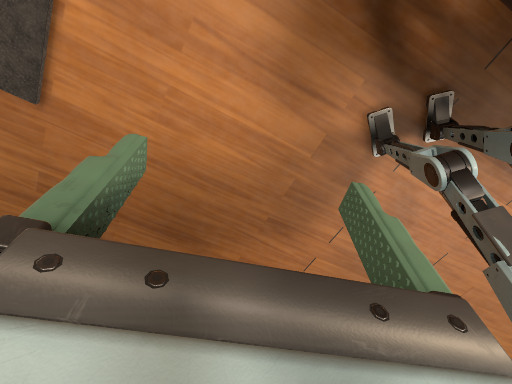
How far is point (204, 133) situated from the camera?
1126mm

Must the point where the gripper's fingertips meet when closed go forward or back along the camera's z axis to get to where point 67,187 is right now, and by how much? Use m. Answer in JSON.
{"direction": "back", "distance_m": 0.060}

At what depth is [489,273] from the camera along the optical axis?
60.8 centimetres

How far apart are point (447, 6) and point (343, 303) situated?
48.38 inches

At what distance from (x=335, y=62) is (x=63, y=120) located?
105.6 centimetres

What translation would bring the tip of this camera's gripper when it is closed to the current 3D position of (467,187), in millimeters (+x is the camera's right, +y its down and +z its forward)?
(506, -2, 509)

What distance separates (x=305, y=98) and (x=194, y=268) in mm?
1088

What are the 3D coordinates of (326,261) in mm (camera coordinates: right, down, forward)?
(389, 383, 1533)

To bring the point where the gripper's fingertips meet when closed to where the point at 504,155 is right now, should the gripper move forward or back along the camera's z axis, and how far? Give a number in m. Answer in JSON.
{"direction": "forward", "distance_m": 0.609}

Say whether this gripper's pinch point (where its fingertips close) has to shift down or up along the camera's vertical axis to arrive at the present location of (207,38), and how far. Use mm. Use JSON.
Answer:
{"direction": "up", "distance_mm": 515}

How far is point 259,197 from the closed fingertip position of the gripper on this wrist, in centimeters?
114.6

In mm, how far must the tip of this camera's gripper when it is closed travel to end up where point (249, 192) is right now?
1129

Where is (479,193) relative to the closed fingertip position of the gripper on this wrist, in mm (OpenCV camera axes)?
(524, 12, 496)

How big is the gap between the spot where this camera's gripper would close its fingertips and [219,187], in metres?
1.122

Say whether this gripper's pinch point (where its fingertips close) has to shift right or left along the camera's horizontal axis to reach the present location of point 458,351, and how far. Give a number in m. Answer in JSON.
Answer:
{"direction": "right", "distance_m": 0.047}

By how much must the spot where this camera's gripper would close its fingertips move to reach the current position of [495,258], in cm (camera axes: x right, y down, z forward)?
(53.9, 15.8, 47.0)

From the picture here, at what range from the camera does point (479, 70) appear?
3.365 feet

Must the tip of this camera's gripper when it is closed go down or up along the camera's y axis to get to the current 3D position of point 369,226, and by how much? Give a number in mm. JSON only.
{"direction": "down", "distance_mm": 25}

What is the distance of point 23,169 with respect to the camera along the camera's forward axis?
1190 mm

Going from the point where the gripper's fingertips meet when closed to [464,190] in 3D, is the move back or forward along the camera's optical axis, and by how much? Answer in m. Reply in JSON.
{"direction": "forward", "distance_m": 0.508}
